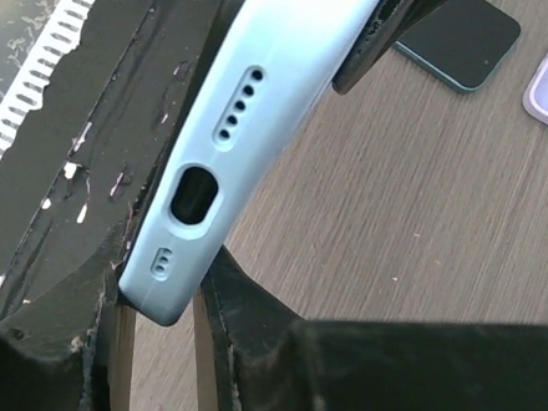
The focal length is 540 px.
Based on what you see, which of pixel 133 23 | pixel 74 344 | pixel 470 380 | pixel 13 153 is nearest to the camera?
pixel 470 380

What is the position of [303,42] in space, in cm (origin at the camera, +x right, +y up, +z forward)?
(0.4, 2.4, 8.2)

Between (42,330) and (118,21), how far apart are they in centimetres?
36.6

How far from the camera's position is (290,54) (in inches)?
3.21

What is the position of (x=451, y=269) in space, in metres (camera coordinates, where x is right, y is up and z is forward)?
(0.118, -0.043, 0.398)

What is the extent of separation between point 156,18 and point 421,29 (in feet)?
0.652

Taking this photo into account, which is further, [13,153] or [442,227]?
[442,227]

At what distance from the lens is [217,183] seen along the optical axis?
0.088 m

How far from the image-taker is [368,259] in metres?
0.392

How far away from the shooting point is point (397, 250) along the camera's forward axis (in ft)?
1.297

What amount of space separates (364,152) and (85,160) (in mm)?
202

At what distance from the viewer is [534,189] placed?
1.362 ft

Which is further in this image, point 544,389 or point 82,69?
point 82,69

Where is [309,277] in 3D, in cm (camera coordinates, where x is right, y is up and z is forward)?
(2.2, -4.9, 38.4)

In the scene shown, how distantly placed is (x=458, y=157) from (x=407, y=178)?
41mm

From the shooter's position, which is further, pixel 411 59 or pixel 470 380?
pixel 411 59

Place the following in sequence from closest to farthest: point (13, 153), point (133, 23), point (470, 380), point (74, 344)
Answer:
point (470, 380) → point (74, 344) → point (13, 153) → point (133, 23)

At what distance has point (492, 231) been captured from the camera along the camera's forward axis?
406 mm

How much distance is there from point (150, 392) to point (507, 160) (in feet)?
0.981

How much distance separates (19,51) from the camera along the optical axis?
1.243 ft

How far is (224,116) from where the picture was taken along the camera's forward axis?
83 mm

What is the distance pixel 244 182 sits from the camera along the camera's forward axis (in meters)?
0.087

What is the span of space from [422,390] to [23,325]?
0.205 ft
